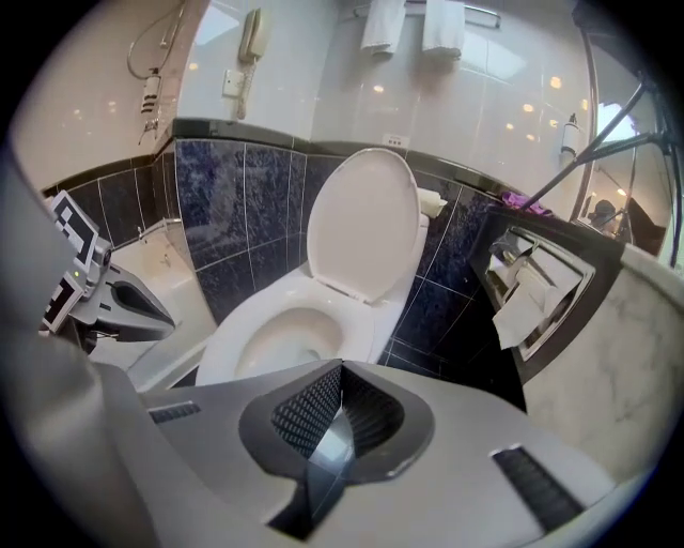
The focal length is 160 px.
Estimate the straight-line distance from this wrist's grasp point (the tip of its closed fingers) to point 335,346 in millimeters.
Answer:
427

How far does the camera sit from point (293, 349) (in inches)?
21.07

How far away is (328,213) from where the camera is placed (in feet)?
1.64

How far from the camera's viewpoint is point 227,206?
458mm

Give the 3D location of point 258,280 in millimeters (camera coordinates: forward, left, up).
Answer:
(739, 417, -4)

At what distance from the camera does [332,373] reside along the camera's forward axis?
0.10 m

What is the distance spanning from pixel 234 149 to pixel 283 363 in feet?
2.39

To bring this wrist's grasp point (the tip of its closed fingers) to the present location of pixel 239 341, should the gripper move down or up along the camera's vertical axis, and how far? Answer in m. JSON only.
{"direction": "down", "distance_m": 0.097}

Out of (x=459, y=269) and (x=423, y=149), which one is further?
(x=459, y=269)

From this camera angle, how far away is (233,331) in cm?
34.4

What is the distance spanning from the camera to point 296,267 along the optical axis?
0.99 meters

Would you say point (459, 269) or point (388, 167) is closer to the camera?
point (388, 167)

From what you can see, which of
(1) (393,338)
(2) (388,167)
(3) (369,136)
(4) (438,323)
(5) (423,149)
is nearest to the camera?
(2) (388,167)

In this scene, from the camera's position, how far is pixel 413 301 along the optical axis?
0.73 metres

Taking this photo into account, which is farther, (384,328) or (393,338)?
(393,338)

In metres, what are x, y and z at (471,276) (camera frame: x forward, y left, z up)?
(0.557, -0.525, 0.014)

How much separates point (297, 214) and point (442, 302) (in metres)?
0.84

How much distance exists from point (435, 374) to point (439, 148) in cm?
100.1

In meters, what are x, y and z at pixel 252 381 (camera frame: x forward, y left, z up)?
(0.064, 0.043, -0.049)

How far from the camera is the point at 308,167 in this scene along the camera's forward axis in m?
0.69

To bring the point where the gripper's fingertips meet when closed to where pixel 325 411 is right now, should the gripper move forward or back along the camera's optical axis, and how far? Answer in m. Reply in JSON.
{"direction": "back", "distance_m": 0.026}

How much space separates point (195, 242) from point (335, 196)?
48.0cm

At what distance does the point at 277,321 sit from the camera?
464 mm

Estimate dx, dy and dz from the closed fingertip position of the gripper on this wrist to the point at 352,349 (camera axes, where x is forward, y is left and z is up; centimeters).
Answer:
(25.8, -2.8, -11.1)

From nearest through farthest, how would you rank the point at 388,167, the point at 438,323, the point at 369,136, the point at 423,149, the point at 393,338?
the point at 388,167 → the point at 423,149 → the point at 369,136 → the point at 438,323 → the point at 393,338

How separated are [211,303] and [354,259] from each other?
0.59 metres

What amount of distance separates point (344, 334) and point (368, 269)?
0.668 feet
